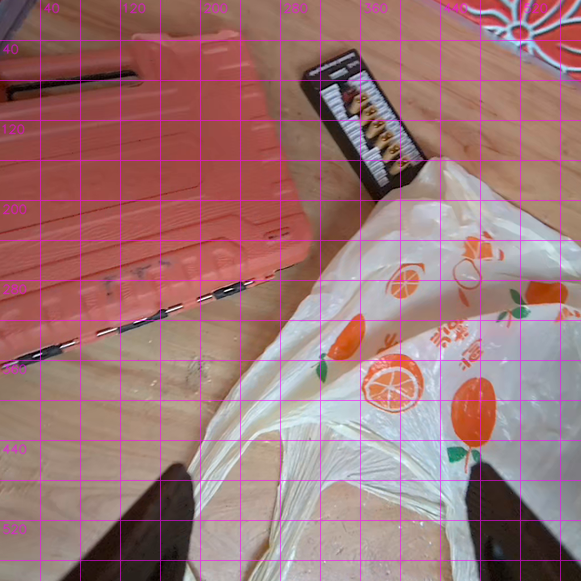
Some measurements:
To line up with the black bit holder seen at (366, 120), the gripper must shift right.
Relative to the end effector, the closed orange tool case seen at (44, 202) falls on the left.
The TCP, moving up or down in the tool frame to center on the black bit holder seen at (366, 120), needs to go 1.5 inches up.
